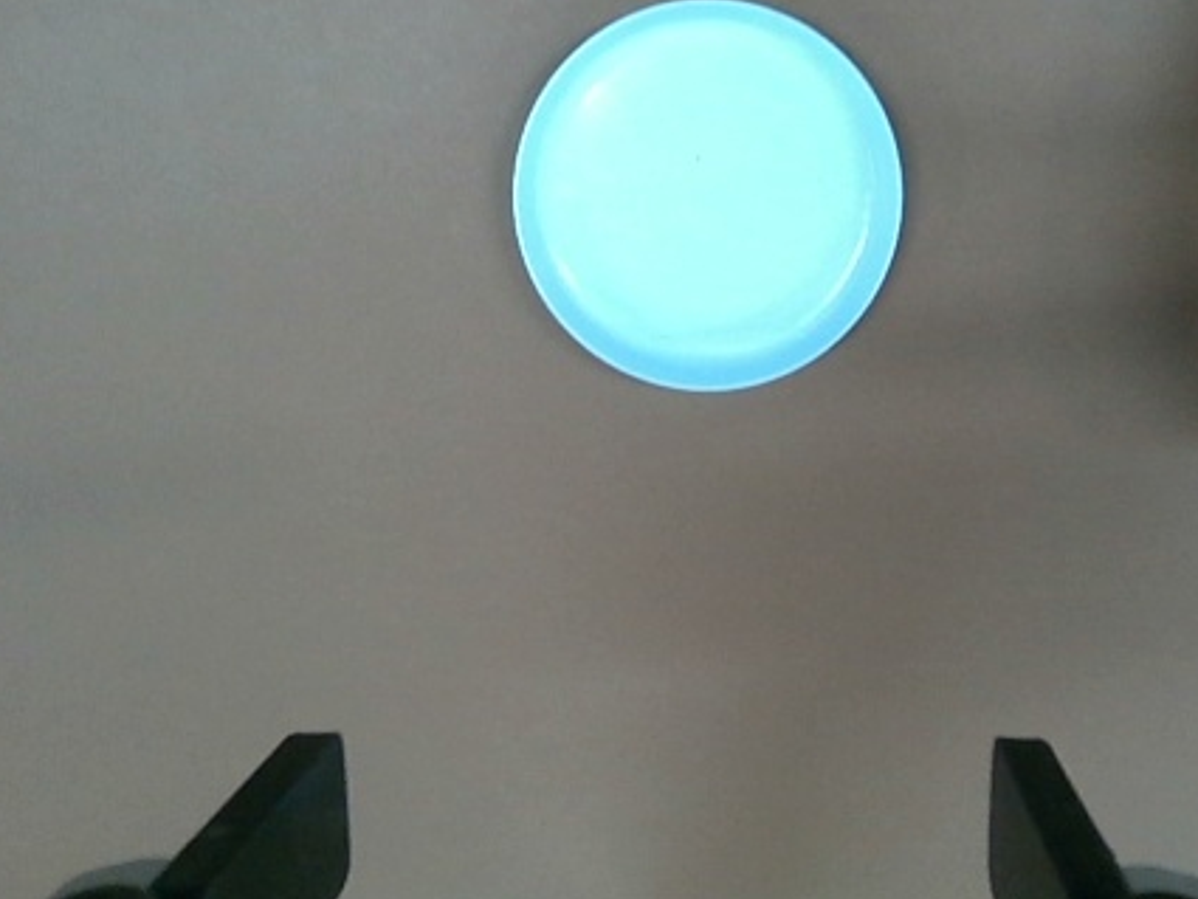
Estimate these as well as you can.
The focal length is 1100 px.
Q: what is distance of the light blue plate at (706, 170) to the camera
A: 53.1 cm
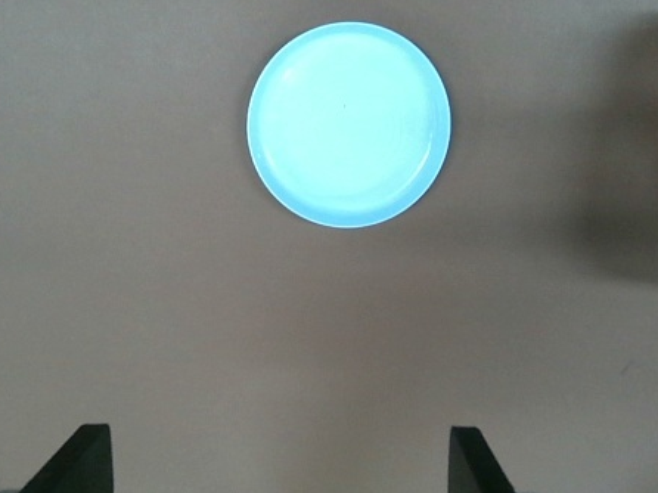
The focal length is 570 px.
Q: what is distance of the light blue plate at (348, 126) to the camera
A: 53.6 cm
